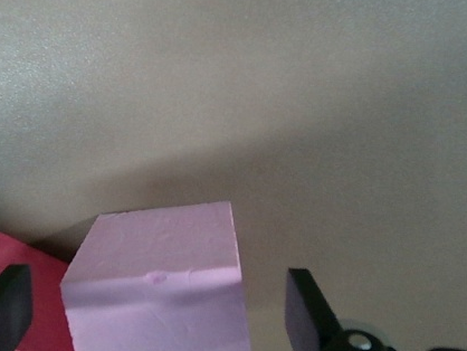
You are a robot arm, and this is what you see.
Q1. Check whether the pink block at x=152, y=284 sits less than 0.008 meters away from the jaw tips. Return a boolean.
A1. False

